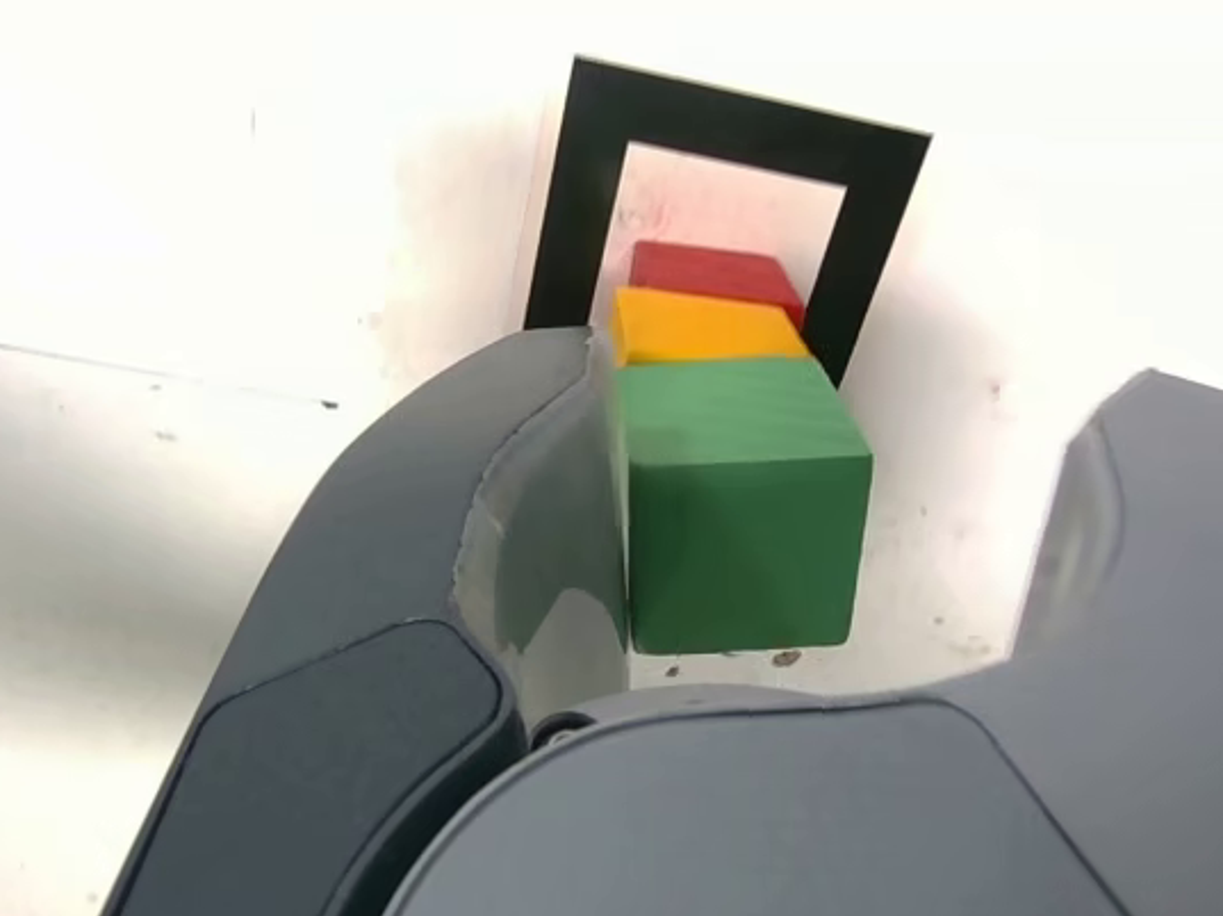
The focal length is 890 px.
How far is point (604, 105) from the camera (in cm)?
22.8
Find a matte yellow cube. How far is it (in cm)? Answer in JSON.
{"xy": [661, 326], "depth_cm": 18.7}
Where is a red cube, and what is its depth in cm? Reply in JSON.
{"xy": [698, 270], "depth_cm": 23.1}
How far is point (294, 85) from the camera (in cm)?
22.3
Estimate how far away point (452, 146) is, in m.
0.23
